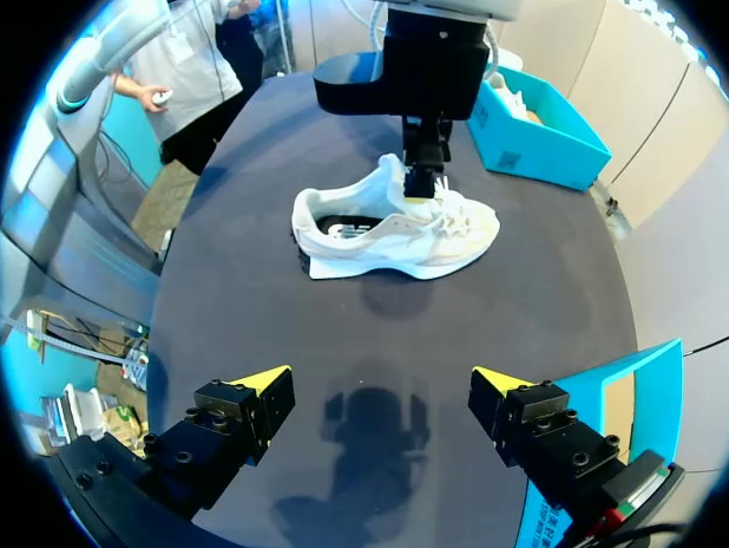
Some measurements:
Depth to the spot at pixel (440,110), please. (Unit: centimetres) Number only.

13.6

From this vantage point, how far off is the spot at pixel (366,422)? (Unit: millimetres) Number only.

273

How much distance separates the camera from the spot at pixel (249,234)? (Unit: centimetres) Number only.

39.0

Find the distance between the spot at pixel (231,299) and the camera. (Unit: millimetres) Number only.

346

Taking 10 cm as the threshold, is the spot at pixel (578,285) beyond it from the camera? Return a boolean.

true

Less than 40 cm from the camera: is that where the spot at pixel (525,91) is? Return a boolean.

false

